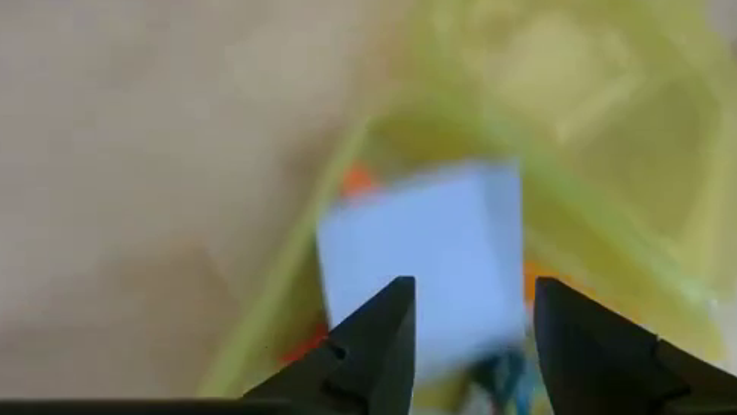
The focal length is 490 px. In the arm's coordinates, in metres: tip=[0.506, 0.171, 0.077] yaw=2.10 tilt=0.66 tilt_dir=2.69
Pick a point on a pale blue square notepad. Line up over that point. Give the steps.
Pale blue square notepad: pixel (426, 265)
Spot straight below the gripper: (378, 268)
Error right in the picture ≈ 0.016 m
Error up in the picture ≈ 0.000 m
Picture right, in the arm's axes = (cos(yaw), sin(yaw)) = (cos(2.10), sin(2.10)) = (-0.505, 0.863)
Picture up, in the arm's axes = (-sin(yaw), cos(yaw)) = (-0.863, -0.505)
Move = error right * picture right + error up * picture up = 0.016 * (-0.505, 0.863) + 0.000 * (-0.863, -0.505) = (-0.008, 0.014) m
New position = tip + move = (0.506, 0.171) + (-0.008, 0.014) = (0.498, 0.185) m
Distance to move = sqrt((-0.008)^2 + 0.014^2) = 0.016 m
Already lined up (within 0.02 m)? 0.016 < 0.02, so yes
